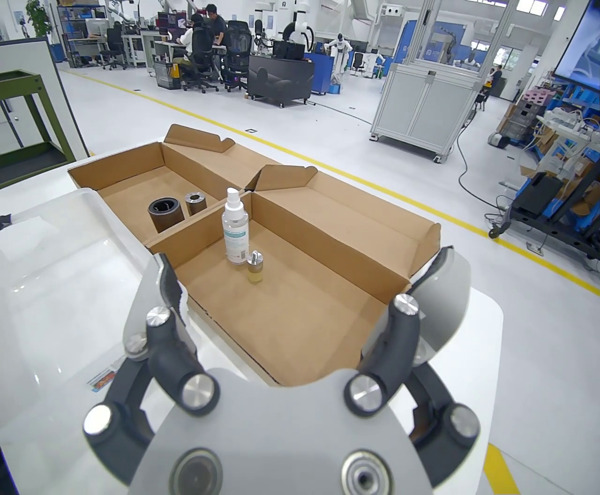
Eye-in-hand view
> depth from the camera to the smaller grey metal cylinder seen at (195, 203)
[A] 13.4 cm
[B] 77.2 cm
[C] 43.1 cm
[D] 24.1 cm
C
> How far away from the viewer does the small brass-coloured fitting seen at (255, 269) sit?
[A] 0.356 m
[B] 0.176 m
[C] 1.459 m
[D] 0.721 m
A
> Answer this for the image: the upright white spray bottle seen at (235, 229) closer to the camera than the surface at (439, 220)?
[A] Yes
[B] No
A
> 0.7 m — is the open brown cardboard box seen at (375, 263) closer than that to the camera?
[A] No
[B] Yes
B
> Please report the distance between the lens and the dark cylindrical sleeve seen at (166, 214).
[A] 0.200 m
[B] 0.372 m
B
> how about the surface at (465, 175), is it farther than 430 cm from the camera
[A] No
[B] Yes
A
